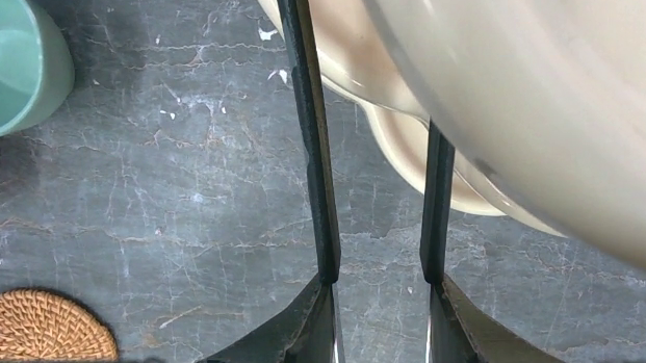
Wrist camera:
In this image, how far are the gripper's fingertips from the teal cup? In mm, please. Reply in plain English.
265 mm in a straight line.

